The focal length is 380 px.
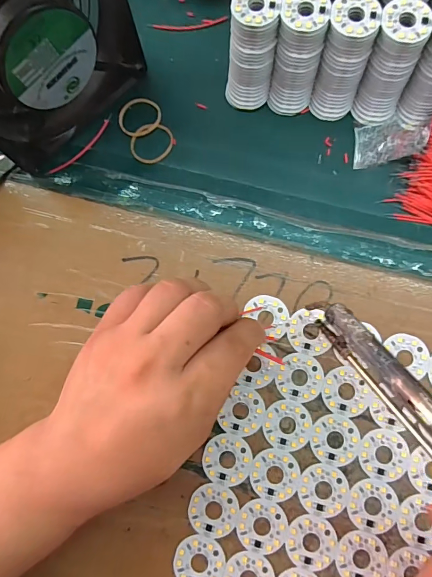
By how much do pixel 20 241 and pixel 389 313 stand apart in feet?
0.84

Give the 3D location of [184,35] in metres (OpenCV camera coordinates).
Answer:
(-0.024, -0.195, 0.293)

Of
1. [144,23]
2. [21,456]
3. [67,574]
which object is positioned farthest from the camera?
[144,23]

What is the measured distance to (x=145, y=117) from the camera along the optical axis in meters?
0.28

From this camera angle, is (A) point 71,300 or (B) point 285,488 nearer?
(B) point 285,488

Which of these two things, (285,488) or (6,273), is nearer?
(285,488)

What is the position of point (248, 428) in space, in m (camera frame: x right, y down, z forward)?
(0.021, 0.089, 0.241)

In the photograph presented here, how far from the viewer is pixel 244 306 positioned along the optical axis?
0.26 meters

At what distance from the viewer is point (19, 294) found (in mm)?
260

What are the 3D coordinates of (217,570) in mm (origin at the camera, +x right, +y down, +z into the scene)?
(1, 170, 228)

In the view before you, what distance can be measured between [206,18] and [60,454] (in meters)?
0.32

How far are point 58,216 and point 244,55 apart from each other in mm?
168

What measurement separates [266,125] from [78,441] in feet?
0.79

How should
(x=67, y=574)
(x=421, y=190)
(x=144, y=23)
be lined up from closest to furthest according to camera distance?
(x=67, y=574)
(x=421, y=190)
(x=144, y=23)

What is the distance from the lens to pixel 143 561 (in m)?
0.23

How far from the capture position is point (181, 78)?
0.942 ft

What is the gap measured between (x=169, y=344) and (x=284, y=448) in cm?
11.5

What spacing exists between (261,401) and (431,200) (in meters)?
0.18

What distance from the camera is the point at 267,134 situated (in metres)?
0.28

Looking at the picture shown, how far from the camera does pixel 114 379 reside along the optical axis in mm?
177

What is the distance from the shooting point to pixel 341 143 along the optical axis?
0.27 metres

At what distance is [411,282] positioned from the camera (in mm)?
253
